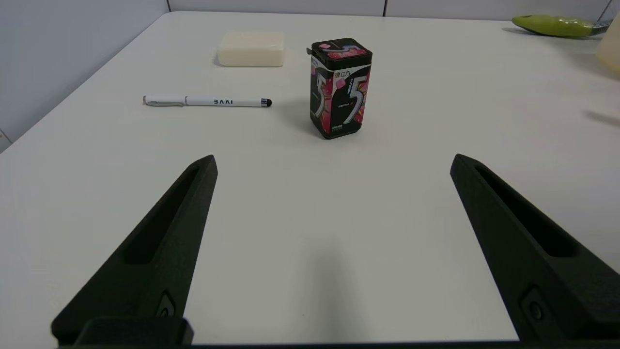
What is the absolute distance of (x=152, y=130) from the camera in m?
0.31

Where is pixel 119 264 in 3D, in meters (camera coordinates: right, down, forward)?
(-0.046, 0.020, 0.072)

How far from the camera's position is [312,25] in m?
0.54

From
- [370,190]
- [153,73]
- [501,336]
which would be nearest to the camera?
[501,336]

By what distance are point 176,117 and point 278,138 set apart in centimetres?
11.5

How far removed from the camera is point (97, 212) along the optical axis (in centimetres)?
22.8

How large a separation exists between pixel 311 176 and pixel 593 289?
209 millimetres

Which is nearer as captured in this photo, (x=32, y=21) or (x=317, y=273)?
(x=317, y=273)

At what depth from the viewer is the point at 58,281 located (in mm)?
187

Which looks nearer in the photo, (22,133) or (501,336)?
(501,336)

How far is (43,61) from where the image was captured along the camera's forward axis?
33.0 centimetres

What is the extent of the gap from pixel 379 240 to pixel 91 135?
0.28m

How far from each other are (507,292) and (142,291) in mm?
94

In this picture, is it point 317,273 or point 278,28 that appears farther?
point 278,28

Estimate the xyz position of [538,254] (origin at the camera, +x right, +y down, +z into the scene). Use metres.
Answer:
(0.054, 0.018, 0.074)

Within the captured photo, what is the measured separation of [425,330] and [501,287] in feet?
0.32

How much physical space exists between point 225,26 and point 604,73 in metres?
0.58

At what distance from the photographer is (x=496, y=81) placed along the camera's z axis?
406 mm

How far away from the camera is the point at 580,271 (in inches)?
2.75

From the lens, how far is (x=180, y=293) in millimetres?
84

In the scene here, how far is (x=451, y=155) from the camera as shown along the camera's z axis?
28.8cm

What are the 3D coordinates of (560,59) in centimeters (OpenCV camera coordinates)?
(37.0, -18.0, 46.6)

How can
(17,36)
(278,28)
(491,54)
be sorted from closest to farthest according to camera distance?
(17,36) < (491,54) < (278,28)
